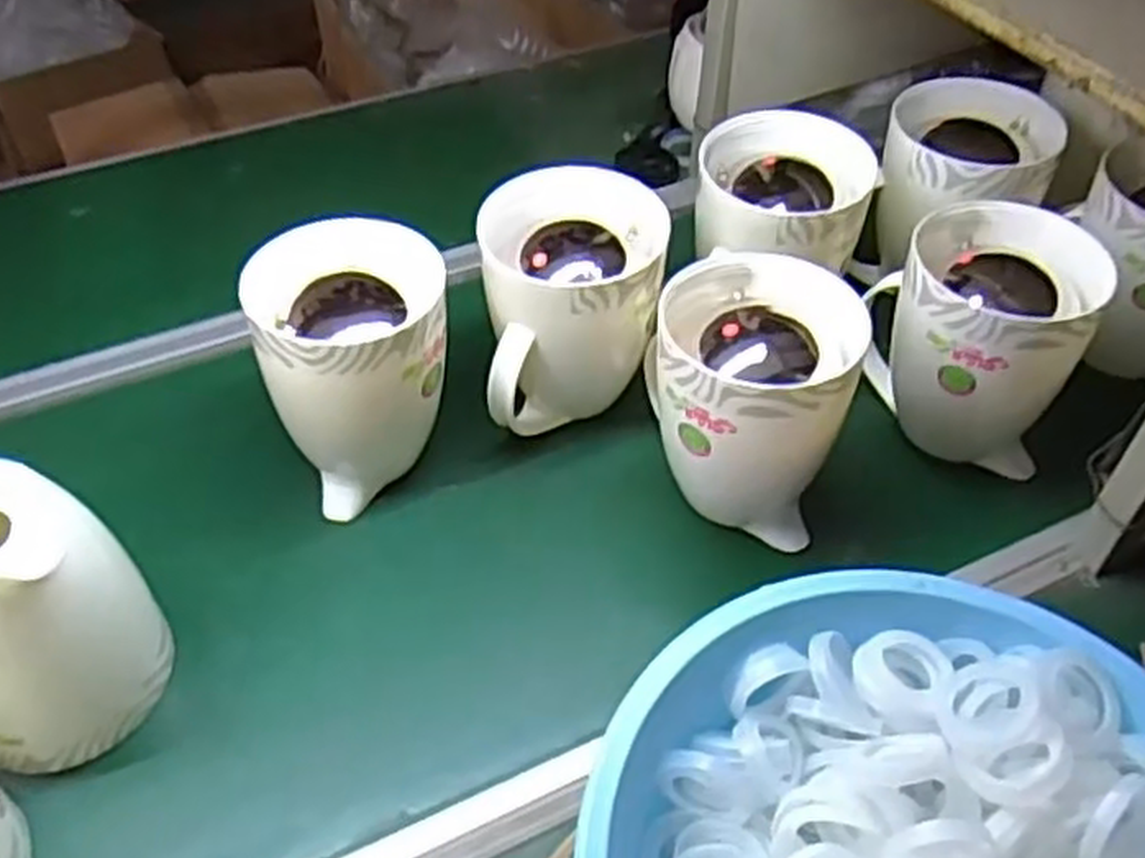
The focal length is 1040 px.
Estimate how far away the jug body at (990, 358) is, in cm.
87.4
